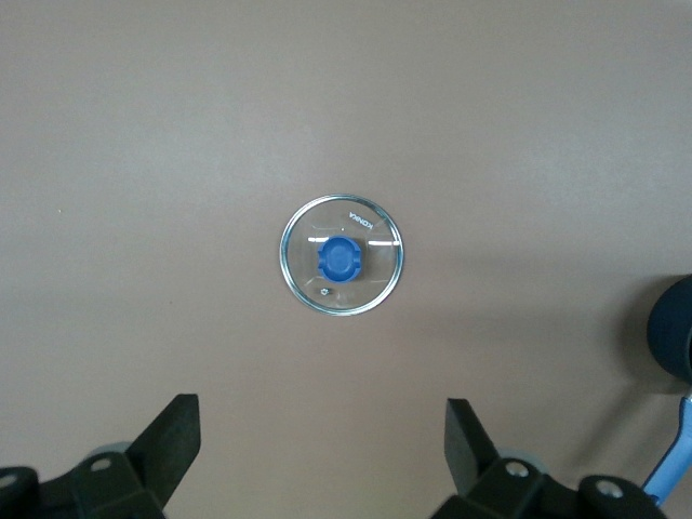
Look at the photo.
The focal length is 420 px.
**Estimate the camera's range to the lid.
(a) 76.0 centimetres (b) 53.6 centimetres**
b

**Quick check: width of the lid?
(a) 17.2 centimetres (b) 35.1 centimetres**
a

